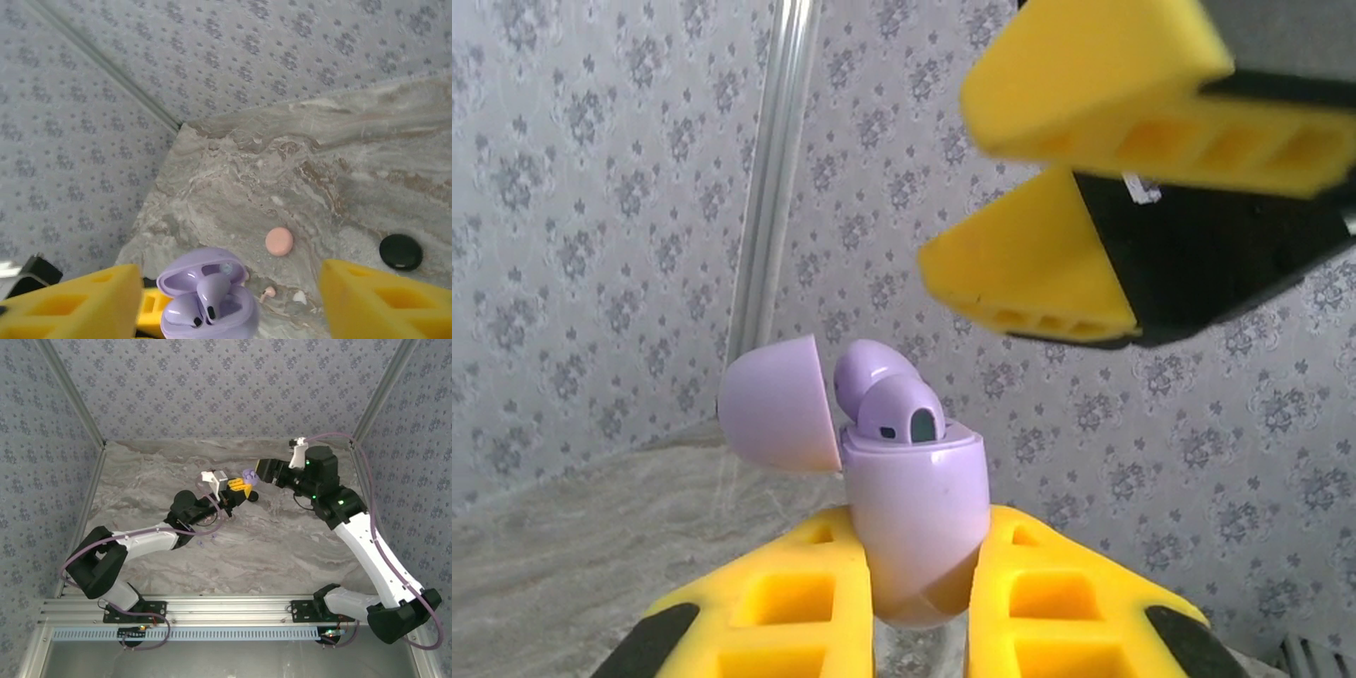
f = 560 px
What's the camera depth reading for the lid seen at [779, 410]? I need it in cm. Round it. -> 8
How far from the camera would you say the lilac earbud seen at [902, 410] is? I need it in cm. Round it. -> 8
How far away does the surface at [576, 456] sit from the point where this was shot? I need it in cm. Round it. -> 61
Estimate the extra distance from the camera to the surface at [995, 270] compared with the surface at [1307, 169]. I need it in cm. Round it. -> 7
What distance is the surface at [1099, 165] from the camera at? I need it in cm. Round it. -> 9
